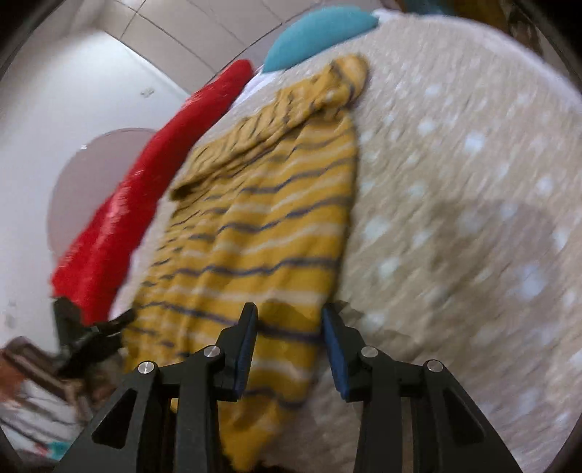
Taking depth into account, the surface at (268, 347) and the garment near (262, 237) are 88mm apart.
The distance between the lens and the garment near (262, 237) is 177mm.
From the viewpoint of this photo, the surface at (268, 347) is 120mm away.
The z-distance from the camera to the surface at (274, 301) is 131mm.
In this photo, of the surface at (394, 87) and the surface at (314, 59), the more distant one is the surface at (314, 59).
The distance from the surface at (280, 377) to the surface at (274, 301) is 45mm.
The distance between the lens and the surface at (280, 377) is 111mm.
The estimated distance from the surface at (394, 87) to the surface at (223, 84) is 998mm.
